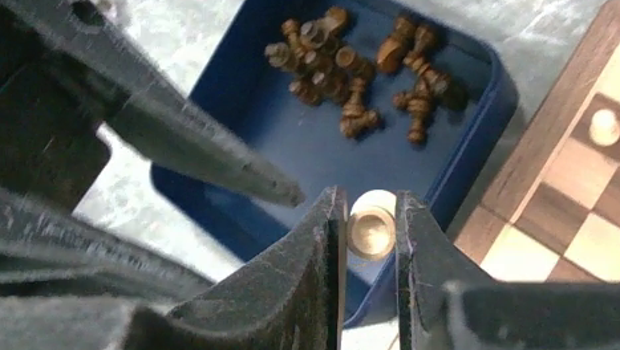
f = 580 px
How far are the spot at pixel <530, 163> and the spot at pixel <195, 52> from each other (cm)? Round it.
29cm.
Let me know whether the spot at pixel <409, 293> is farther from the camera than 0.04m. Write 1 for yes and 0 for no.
1
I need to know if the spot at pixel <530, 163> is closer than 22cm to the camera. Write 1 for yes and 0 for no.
0
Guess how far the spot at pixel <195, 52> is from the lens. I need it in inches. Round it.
19in.
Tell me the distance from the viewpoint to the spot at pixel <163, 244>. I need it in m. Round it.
0.47m.
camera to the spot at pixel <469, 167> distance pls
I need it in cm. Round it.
33cm.
